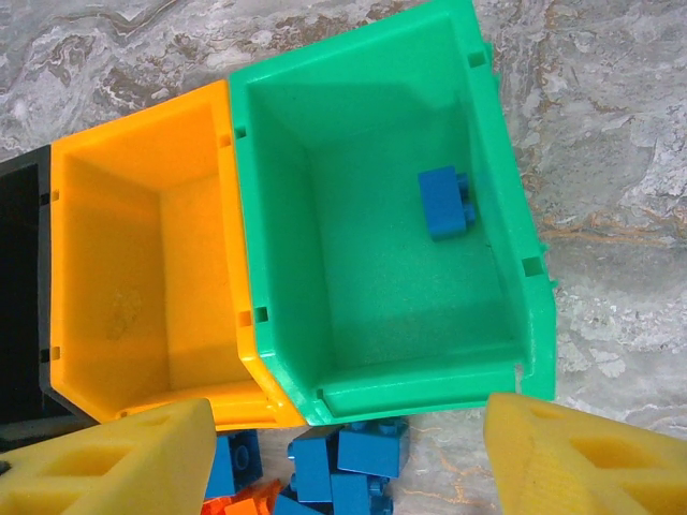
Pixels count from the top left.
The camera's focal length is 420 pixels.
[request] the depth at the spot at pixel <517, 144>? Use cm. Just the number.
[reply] 23.9
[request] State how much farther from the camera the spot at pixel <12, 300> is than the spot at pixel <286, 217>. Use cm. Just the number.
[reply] 9.6
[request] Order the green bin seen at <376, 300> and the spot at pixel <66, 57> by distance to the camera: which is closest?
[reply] green bin seen at <376, 300>
